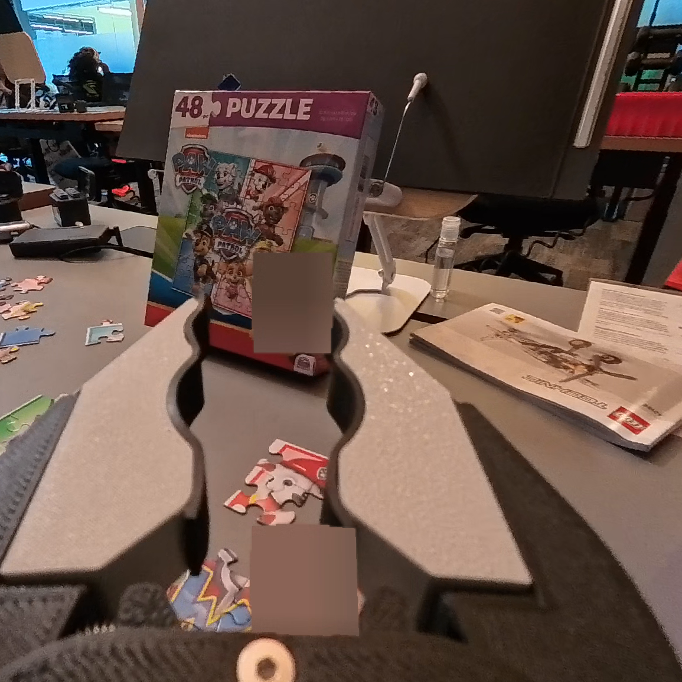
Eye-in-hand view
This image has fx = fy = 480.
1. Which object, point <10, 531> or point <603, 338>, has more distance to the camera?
point <603, 338>
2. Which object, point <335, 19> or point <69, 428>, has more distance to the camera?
point <335, 19>
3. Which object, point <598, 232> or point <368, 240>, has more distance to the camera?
point <598, 232>
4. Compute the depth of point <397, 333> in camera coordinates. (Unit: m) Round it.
0.48
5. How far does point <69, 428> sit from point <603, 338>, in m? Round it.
0.50
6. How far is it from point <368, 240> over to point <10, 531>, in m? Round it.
2.81
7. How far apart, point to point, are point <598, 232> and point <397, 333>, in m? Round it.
3.49
